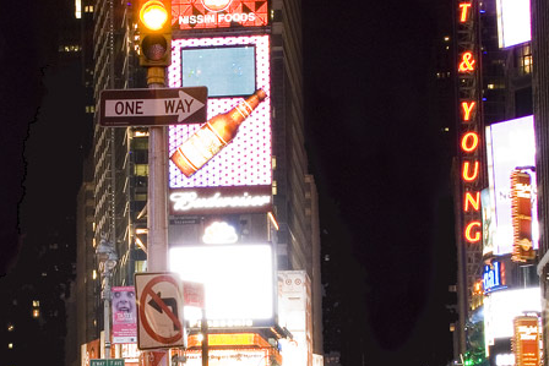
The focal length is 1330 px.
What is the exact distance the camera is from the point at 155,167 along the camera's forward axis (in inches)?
530

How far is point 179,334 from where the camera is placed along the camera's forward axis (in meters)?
12.9

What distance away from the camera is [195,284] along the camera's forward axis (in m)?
16.3

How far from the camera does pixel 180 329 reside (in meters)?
13.0

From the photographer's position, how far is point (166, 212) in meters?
13.4

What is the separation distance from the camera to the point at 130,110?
13.6 m

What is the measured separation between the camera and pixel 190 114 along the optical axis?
538 inches
